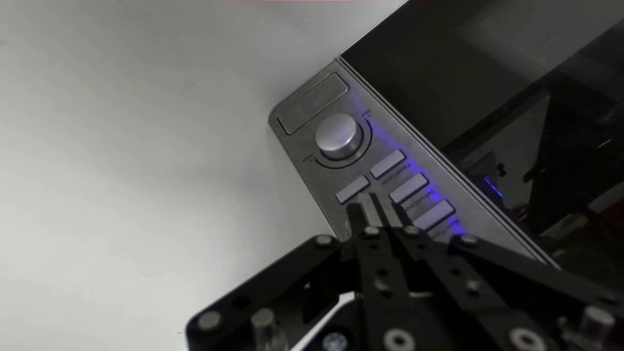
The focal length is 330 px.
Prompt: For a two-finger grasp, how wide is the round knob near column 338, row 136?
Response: 3.1 centimeters.

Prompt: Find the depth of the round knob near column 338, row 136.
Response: 22.4 centimeters.

